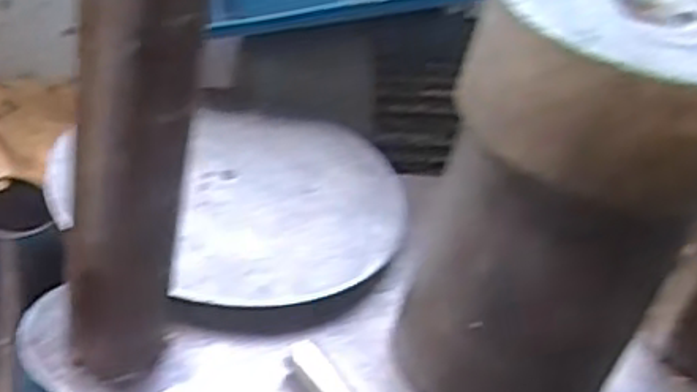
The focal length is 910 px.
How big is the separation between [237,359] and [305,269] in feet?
0.294

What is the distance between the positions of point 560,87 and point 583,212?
64mm

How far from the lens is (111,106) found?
1.415 ft

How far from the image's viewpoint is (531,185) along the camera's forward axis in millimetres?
468

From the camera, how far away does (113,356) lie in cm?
53.1

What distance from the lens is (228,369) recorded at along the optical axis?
56.0 centimetres

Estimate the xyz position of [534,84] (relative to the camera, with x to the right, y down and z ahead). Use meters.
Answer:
(0.083, -0.051, 0.441)

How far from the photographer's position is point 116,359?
532 millimetres

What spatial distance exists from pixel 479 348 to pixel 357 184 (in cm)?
21.5

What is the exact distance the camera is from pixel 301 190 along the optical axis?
69.5 centimetres

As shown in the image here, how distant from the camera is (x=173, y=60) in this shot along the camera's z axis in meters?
0.435

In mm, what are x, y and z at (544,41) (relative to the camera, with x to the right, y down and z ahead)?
(85, -69, 432)

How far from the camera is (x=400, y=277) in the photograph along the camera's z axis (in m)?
0.648

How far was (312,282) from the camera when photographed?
0.619m

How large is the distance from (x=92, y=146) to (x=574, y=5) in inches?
9.60

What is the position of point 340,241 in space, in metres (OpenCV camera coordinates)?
(-0.008, 0.032, 0.656)
